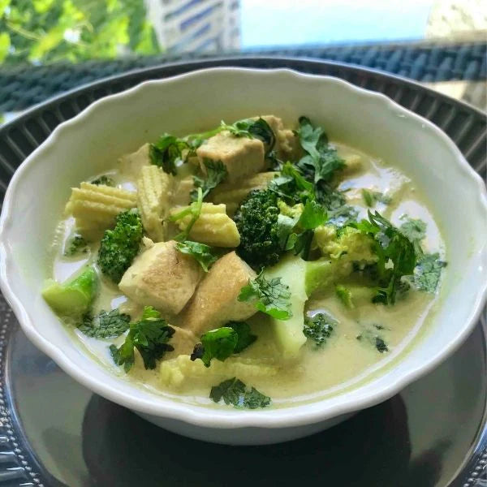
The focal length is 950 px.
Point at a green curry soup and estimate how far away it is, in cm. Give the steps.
Position in the image: (247, 265)
Edge pixels: (55, 268), (441, 261)
Apparent size = sqrt((441 - 55)^2 + (268 - 261)^2) = 386 px
True size ≈ 13.3 cm
Depth = focal length * true size / apparent size = 950 * 13.3 / 386 = 32.7 cm
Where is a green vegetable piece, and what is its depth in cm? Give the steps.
Position in the image: (297, 303)
Edge pixels: (290, 255), (290, 357)
Apparent size = 357 - 255 = 102 px
True size ≈ 3.4 cm
Depth = focal length * true size / apparent size = 950 * 3.4 / 102 = 31.7 cm
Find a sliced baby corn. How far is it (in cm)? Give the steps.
Position in the image: (154, 200)
Edge pixels: (153, 165), (155, 241)
Apparent size = sqrt((155 - 153)^2 + (241 - 165)^2) = 76 px
True size ≈ 2.8 cm
Depth = focal length * true size / apparent size = 950 * 2.8 / 76 = 35.0 cm
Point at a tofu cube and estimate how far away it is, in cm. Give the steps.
Position in the image: (219, 296)
Edge pixels: (193, 332), (244, 262)
Apparent size = sqrt((244 - 193)^2 + (332 - 262)^2) = 87 px
True size ≈ 2.9 cm
Depth = focal length * true size / apparent size = 950 * 2.9 / 87 = 31.7 cm
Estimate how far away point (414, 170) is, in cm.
37.7
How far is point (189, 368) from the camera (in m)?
0.30
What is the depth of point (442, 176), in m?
0.36
